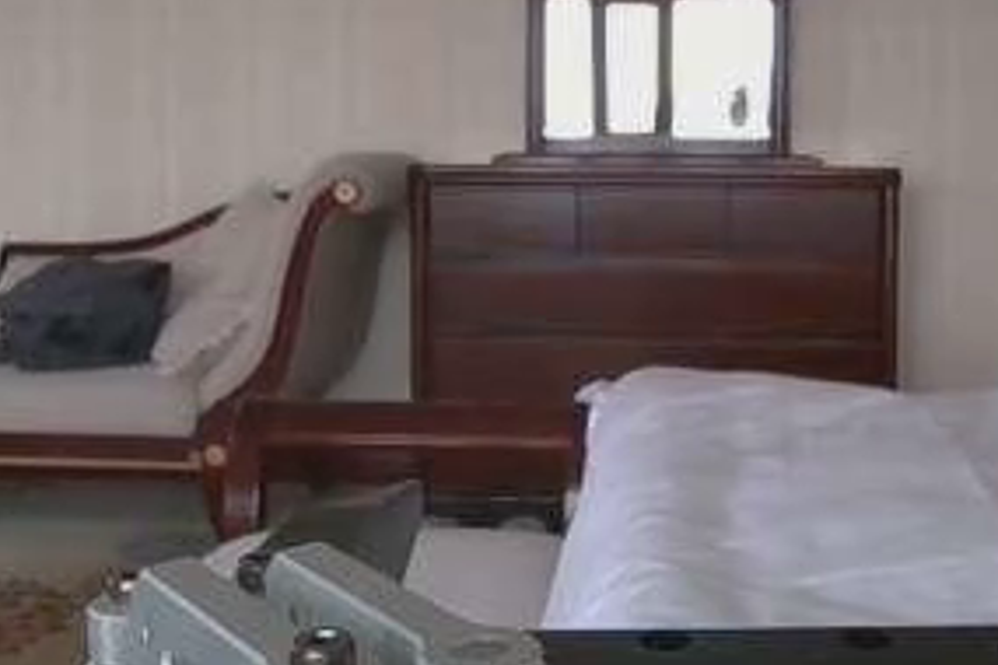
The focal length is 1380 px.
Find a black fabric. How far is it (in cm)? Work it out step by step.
Pixel: (85, 313)
Edge pixels: (71, 260), (71, 369)
Size in pixels = 369 − 260 = 109 px
True size ≈ 25.9 cm
Distance = focal length × true size / size in pixels = 1380 × 25.9 / 109 = 327.9 cm
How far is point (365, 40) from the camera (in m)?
3.713
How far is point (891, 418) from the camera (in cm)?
149.5
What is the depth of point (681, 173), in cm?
324.8
